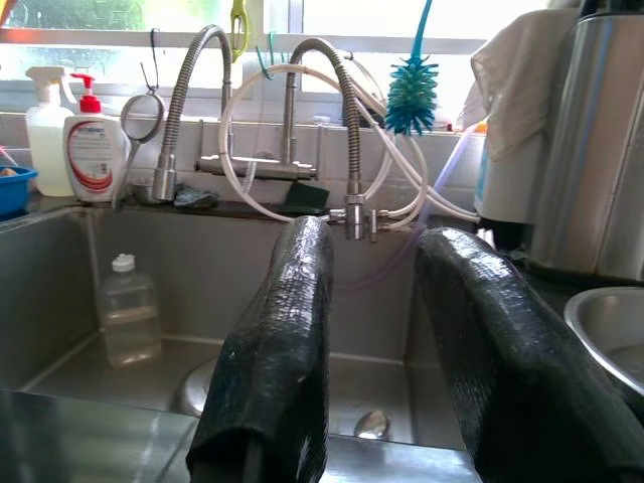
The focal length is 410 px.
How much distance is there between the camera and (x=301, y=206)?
0.61 metres

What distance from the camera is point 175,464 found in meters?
0.16

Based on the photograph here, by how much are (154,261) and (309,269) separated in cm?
63.8

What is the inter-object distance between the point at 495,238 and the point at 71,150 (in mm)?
627

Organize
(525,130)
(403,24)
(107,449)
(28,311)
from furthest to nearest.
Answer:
(403,24) > (28,311) > (525,130) > (107,449)

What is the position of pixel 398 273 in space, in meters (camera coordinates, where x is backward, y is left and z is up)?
(-0.597, -0.111, -0.051)

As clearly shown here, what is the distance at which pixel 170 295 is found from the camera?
0.66 metres

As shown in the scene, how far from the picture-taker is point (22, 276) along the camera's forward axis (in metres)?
0.53

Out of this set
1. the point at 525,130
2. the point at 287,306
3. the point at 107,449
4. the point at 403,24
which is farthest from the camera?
the point at 403,24

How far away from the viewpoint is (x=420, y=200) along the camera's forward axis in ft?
1.59

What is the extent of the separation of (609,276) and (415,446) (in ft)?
1.00

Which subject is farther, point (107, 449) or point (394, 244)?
point (394, 244)

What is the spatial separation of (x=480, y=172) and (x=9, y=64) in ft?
2.84

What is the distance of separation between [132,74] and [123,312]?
41.2cm

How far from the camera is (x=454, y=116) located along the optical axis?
631 mm

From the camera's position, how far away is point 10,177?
51.4 cm

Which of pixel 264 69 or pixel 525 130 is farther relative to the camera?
pixel 264 69

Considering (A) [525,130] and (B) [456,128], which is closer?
(A) [525,130]

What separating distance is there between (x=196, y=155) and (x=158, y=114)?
0.08 meters

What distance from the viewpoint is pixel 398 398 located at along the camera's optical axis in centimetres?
55.8

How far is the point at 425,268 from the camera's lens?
91mm

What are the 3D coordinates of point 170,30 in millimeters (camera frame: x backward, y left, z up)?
(-625, 240, 326)

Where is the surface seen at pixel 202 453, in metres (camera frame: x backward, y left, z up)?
(-0.053, 0.016, -0.028)
